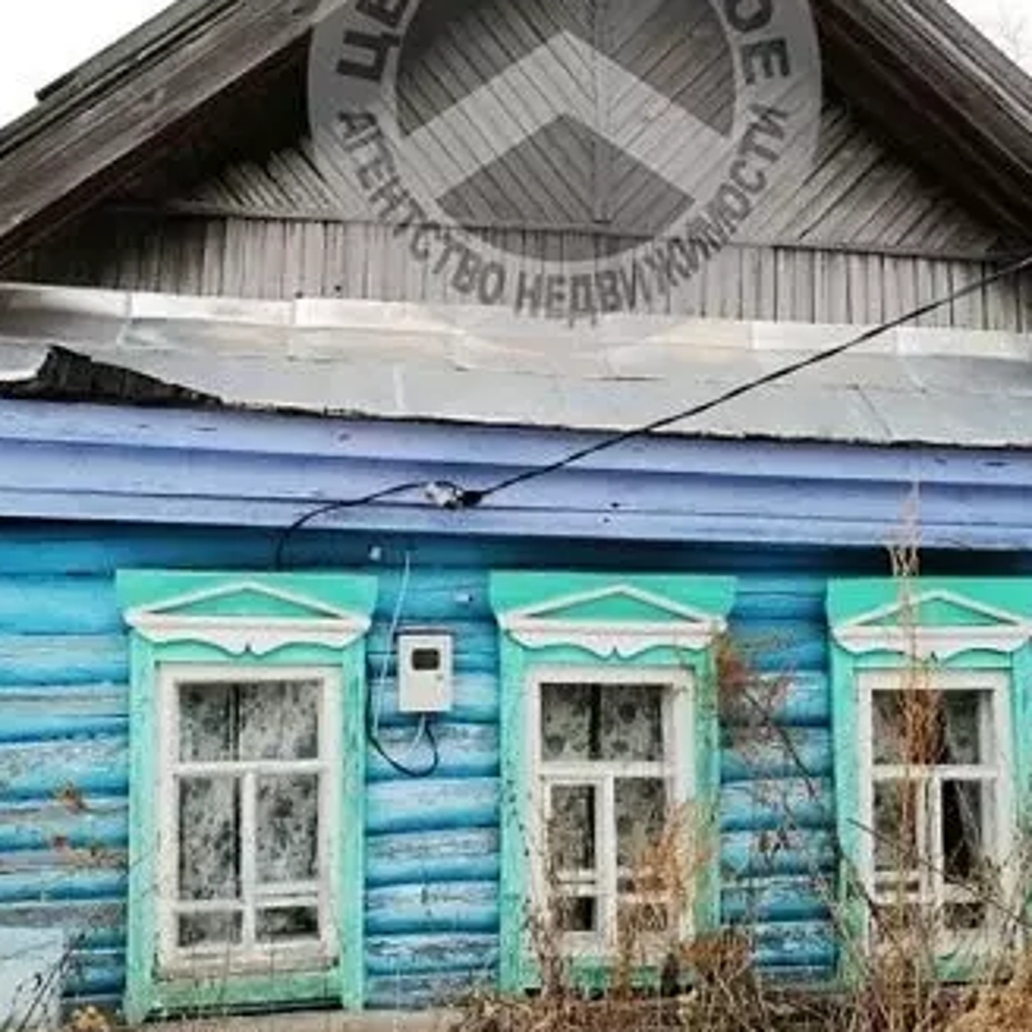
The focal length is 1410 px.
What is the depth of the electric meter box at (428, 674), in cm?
518.4
